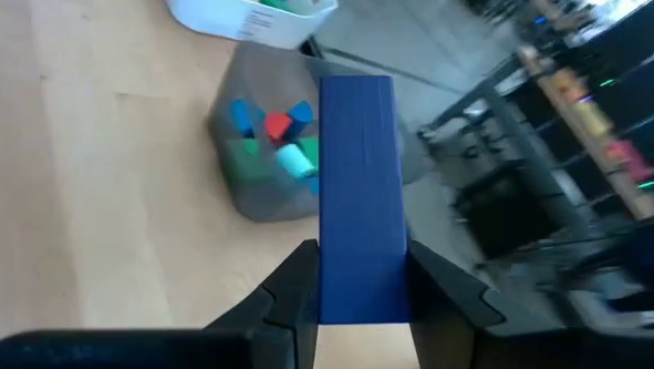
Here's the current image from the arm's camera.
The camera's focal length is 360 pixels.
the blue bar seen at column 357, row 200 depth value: 102 mm
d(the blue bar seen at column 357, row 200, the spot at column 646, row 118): 4084 mm
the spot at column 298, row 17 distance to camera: 440 mm
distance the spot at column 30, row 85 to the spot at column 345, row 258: 279 mm
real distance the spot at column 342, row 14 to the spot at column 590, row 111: 1879 mm
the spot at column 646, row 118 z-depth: 3081 mm
